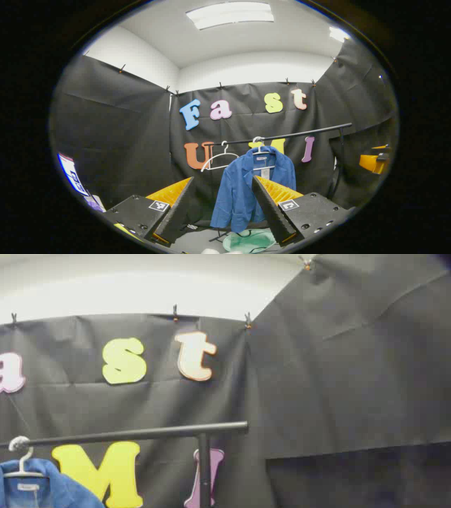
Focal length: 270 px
Okay, the spot at column 170, row 334 versus the rail seen at column 111, row 436: which one's closer to the camera? Answer: rail seen at column 111, row 436
What's the 3D distance the rail seen at column 111, row 436 to the spot at column 277, row 441 (centimeters)? Just the number. Answer: 74.2
depth of the spot at column 277, row 441
Answer in centimeters. Just the number. Answer: 99.7
What's the spatial distance between the spot at column 170, row 334 and the spot at column 159, row 387 (centimeters)? Just the number. Answer: 34.1
Using depth, how far is the spot at column 340, row 500 from the spot at column 213, row 345 (centimeters)? Just the number. Answer: 94.1
